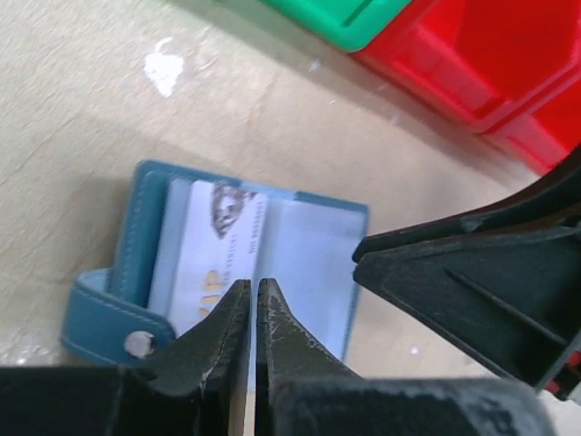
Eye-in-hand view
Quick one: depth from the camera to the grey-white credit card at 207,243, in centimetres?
18.5 cm
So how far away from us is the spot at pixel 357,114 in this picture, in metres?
0.262 m
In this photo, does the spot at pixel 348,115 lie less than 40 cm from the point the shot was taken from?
Yep
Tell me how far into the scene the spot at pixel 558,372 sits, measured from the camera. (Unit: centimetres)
17.4 cm
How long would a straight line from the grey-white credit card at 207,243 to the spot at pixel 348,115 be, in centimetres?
12.0 cm
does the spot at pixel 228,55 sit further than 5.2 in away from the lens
Yep
